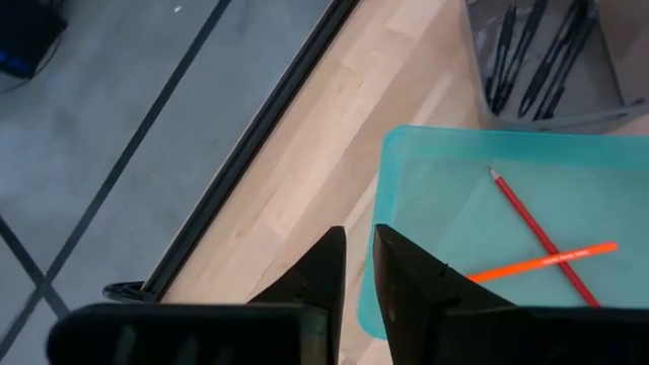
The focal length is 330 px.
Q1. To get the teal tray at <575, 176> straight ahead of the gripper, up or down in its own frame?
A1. down

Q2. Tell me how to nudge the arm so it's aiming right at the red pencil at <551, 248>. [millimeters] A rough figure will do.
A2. 196 millimetres right, 102 millimetres down

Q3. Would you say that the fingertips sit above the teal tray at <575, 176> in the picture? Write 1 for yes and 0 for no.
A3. 0

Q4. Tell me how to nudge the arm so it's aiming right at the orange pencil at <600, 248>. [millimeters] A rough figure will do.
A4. 232 millimetres right, 96 millimetres down

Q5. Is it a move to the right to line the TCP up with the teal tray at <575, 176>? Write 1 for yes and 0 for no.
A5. 1

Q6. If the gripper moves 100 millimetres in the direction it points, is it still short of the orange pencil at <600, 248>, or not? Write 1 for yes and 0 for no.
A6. 1

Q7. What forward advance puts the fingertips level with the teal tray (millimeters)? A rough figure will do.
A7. 198 millimetres

